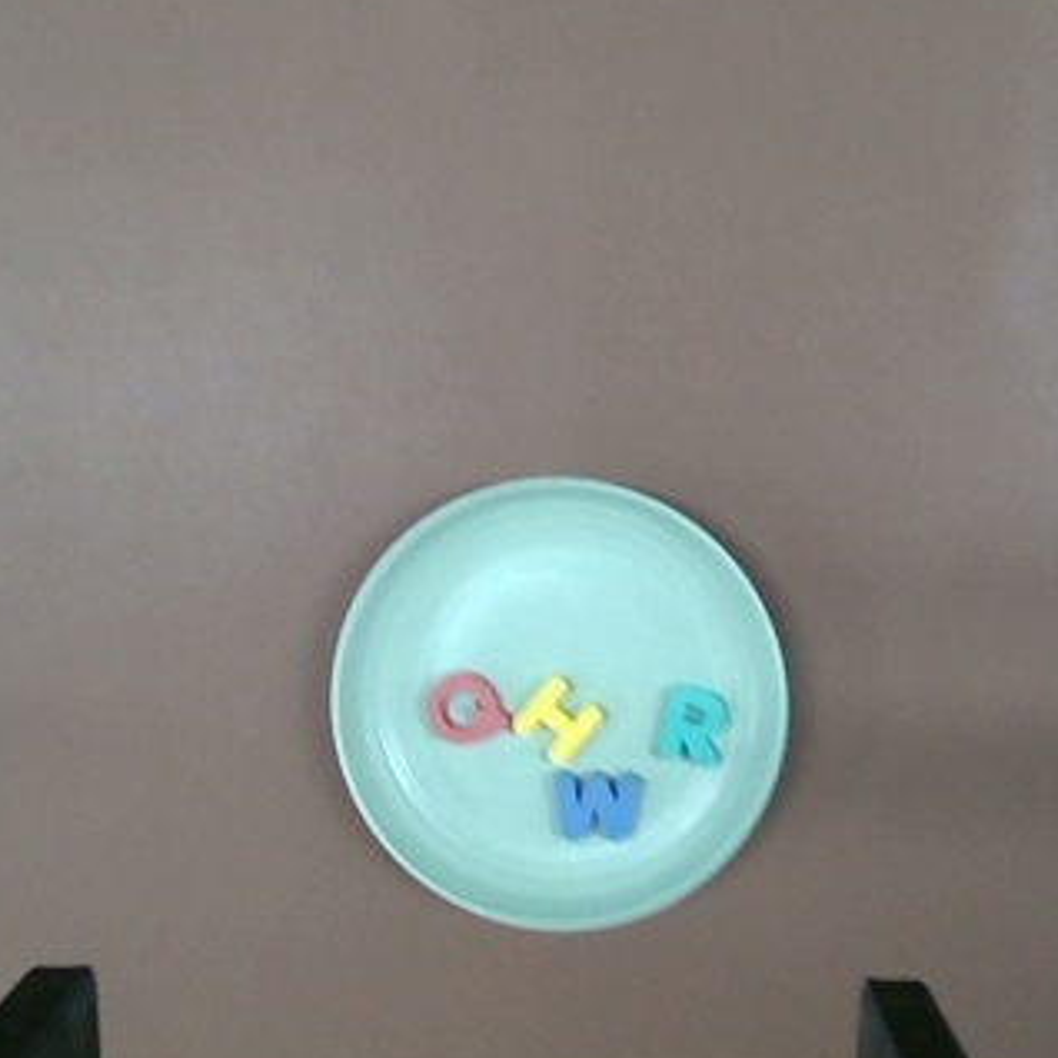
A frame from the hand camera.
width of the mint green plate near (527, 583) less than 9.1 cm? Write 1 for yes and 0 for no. 0
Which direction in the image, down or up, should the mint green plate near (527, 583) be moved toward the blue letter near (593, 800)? down
